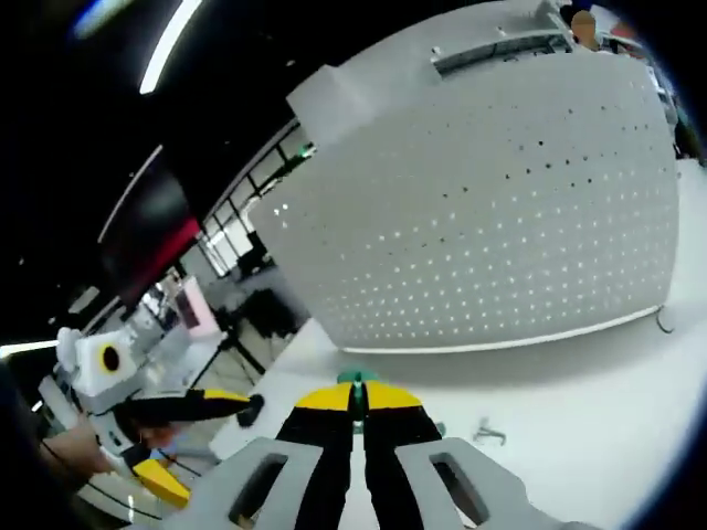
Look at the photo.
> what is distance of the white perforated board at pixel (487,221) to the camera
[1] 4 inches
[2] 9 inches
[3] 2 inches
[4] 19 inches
2
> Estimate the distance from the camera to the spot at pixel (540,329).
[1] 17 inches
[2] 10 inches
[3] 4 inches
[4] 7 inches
2
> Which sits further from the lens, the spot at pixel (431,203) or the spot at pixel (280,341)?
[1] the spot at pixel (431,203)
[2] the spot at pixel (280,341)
2
